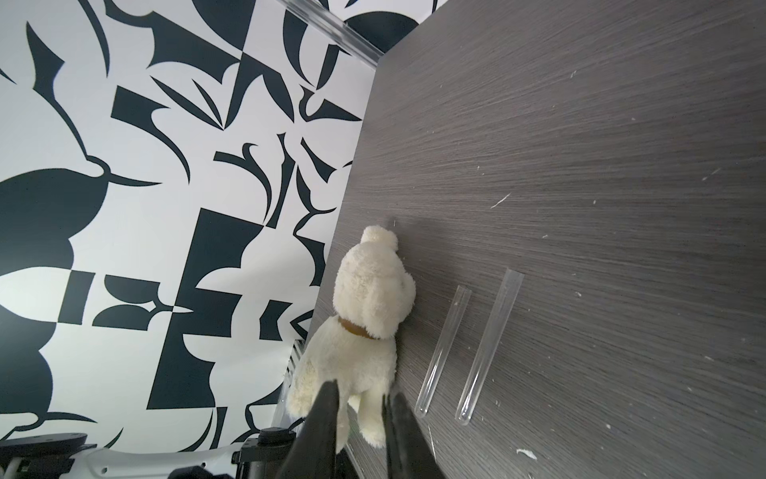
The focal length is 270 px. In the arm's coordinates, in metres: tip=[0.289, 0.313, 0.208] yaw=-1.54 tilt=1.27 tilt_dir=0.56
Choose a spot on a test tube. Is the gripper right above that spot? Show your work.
Test tube: pixel (512, 282)
Spot straight below the gripper: (612, 401)
Error right in the image ≈ -0.047 m
Error up in the image ≈ 0.095 m
Image right, in the arm's axes = (cos(yaw), sin(yaw)) = (cos(-1.54), sin(-1.54)) = (0.031, -1.000)
Image up, in the arm's axes = (-sin(yaw), cos(yaw)) = (1.000, 0.031)
Move = error right * image right + error up * image up = -0.047 * (0.031, -1.000) + 0.095 * (1.000, 0.031) = (0.094, 0.050) m
Goal = tip + move = (0.289, 0.313) + (0.094, 0.050) = (0.383, 0.363) m
Length of the move = sqrt(0.094^2 + 0.050^2) = 0.106 m
Lined up (within 0.02 m)? 0.106 >= 0.02, so no
